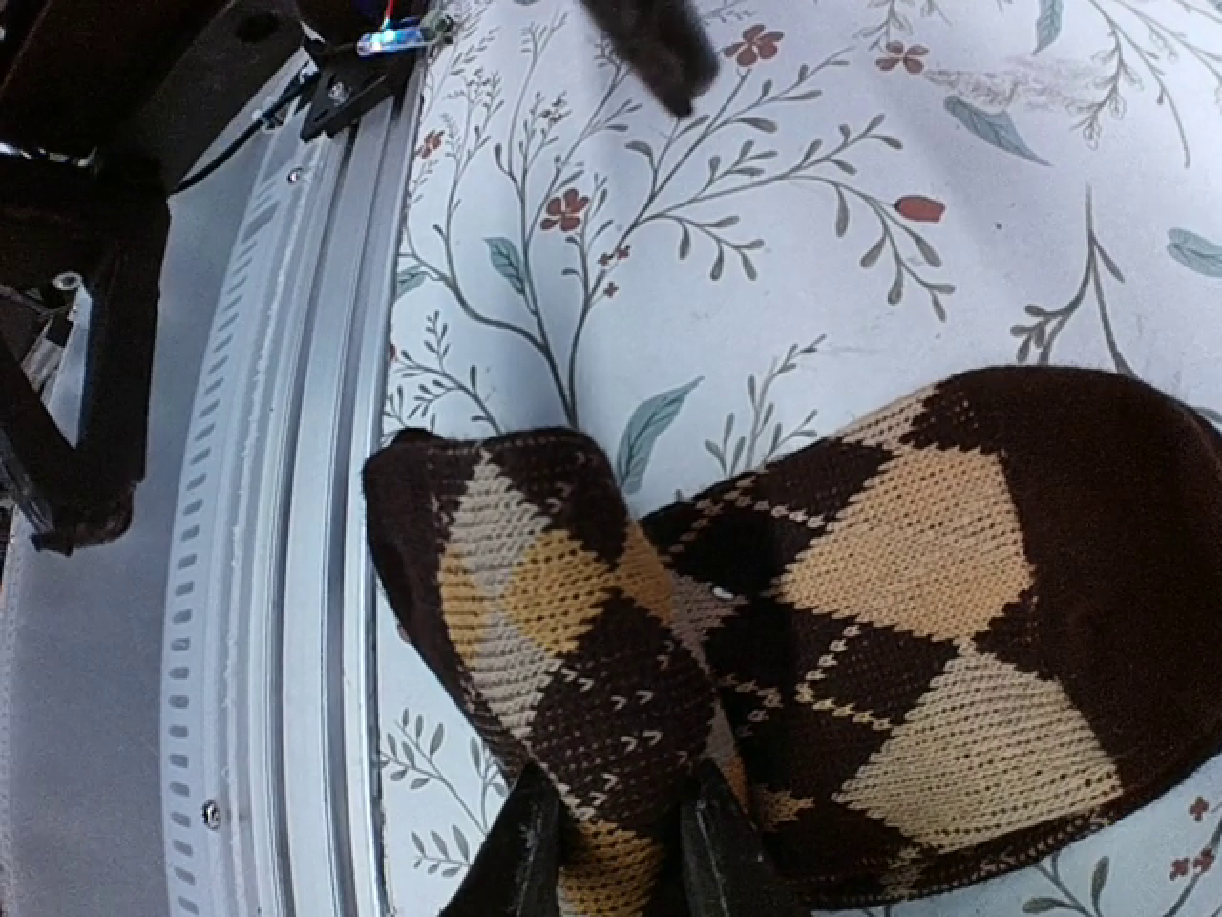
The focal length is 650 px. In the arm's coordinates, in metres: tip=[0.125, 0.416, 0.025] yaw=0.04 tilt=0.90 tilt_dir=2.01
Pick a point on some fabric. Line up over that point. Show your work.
Fabric: pixel (919, 625)
Spot straight below the gripper: (622, 786)
Gap right in the image ≈ 0.047 m
Gap up in the image ≈ 0.021 m
Image right, in the arm's axes = (cos(yaw), sin(yaw)) = (cos(0.04), sin(0.04)) = (0.999, 0.040)
Image up, in the arm's axes = (-sin(yaw), cos(yaw)) = (-0.040, 0.999)
Move = gap right * image right + gap up * image up = 0.047 * (0.999, 0.040) + 0.021 * (-0.040, 0.999) = (0.046, 0.023) m
Goal = tip + move = (0.125, 0.416) + (0.046, 0.023) = (0.171, 0.439) m
Length of the move = sqrt(0.046^2 + 0.023^2) = 0.051 m
Lined up already (within 0.02 m)? 0.051 >= 0.02, so no
